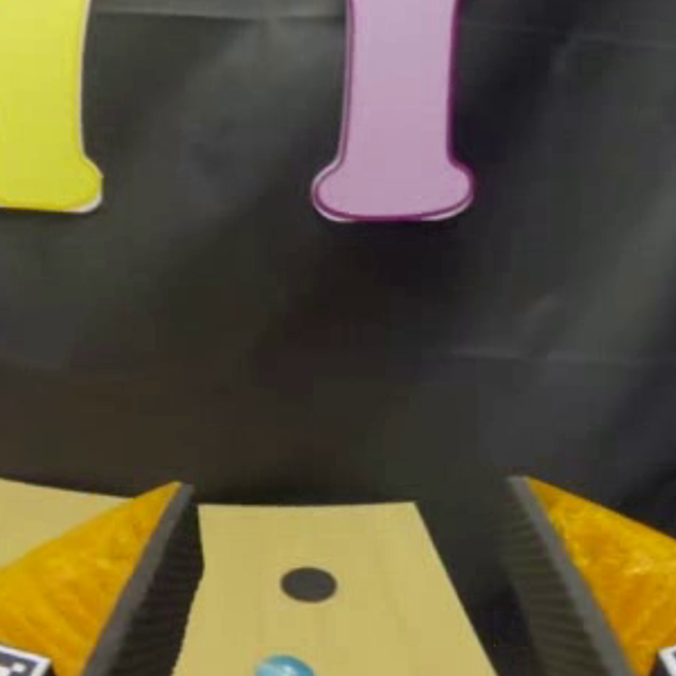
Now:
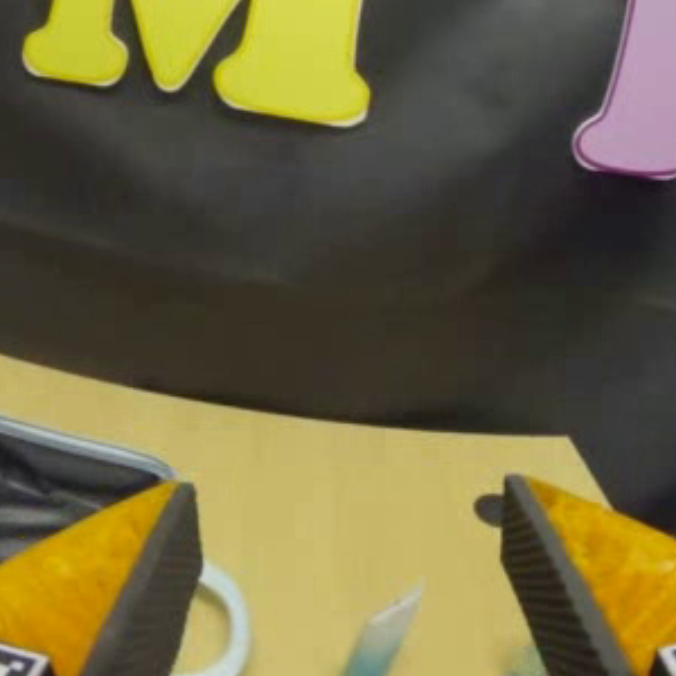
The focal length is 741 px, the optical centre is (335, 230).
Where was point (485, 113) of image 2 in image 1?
[212, 179]
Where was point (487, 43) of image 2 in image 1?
[226, 107]
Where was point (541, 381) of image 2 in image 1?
[365, 450]
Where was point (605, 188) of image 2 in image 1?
[367, 238]
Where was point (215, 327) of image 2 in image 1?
[28, 418]
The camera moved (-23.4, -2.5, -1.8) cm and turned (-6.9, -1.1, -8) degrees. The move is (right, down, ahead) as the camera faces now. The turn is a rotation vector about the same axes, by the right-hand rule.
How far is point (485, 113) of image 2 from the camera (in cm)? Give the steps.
In image 1: (212, 179)
Lens distortion: too large to triangulate
Depth: about 76.9 cm
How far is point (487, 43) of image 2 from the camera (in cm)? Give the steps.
In image 1: (226, 107)
Lens distortion: too large to triangulate
Depth: about 75.6 cm
